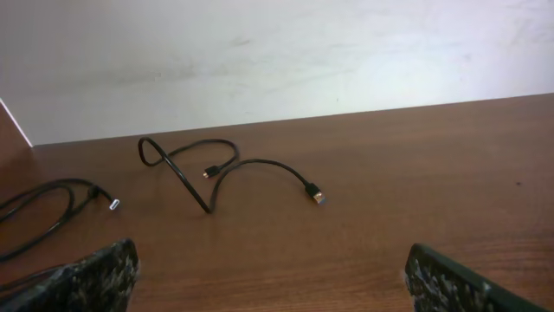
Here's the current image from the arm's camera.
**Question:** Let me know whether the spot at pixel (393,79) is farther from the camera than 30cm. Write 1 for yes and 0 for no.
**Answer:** 1

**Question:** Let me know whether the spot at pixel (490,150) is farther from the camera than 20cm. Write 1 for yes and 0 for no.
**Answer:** 1

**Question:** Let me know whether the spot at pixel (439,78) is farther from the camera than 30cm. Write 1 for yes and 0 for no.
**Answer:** 1

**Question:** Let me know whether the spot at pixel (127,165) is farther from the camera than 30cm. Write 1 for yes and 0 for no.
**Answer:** 1

